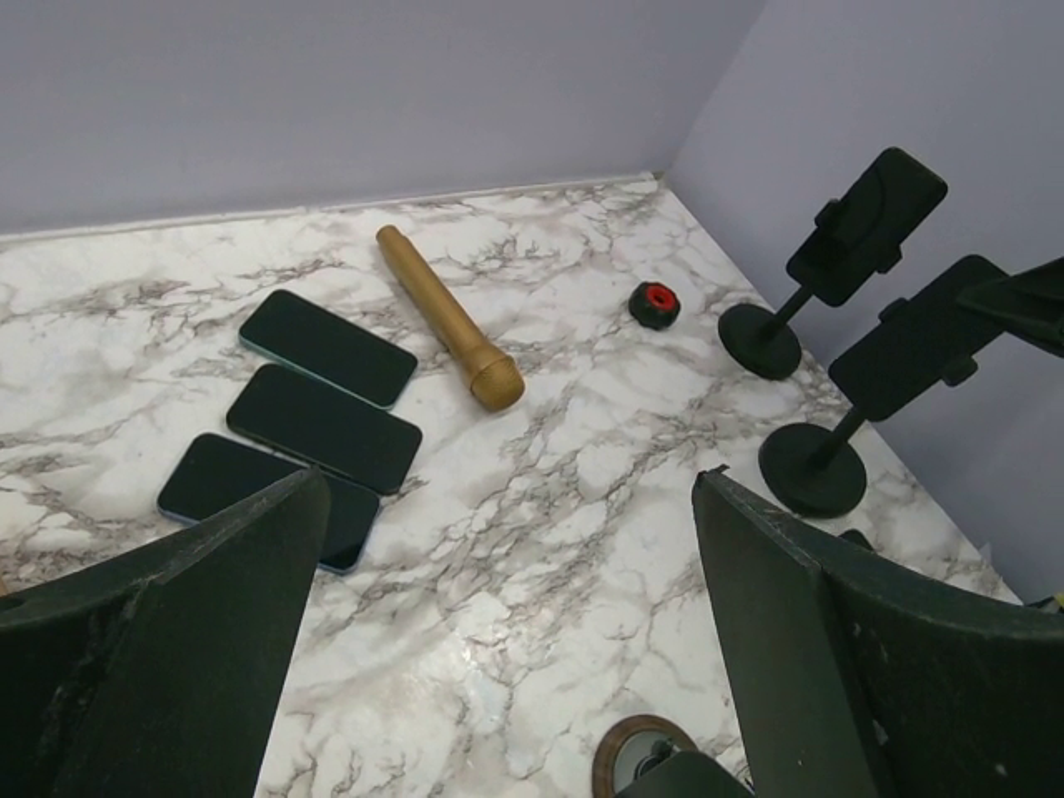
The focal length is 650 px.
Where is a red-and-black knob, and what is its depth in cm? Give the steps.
Position in the image: (652, 306)
Opposite edges: (634, 293), (674, 319)
Size in the image = √((674 - 634)² + (319 - 293)²) = 48 px
Physical size ≈ 5.5 cm
Depth = focal length · physical size / size in the image = 650 · 5.5 / 48 = 74.5 cm
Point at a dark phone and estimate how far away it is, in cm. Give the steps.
Position in the image: (290, 411)
Opposite edges: (244, 392), (409, 462)
Size in the image = √((409 - 244)² + (462 - 392)²) = 179 px
Physical size ≈ 14.3 cm
Depth = focal length · physical size / size in the image = 650 · 14.3 / 179 = 51.9 cm
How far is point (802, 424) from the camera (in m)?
0.728
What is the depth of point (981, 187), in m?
0.684
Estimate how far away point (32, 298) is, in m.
0.515
